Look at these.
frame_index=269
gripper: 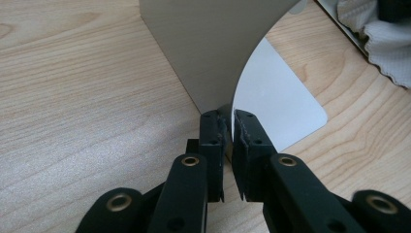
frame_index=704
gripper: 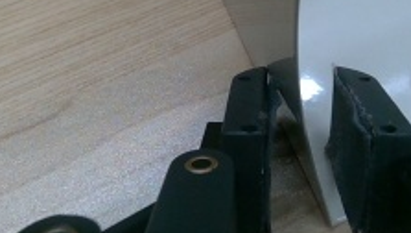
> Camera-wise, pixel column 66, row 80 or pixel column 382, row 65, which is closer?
pixel column 382, row 65
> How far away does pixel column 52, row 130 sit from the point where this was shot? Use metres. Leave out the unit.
0.119
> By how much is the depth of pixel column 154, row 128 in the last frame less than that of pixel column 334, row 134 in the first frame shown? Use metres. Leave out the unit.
0.026
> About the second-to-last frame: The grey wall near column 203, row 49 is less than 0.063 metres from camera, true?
nope
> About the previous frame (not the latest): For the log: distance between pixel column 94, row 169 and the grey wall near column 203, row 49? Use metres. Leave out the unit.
0.078
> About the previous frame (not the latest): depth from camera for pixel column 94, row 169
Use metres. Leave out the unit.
0.103
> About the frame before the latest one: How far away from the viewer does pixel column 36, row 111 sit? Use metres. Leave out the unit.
0.110
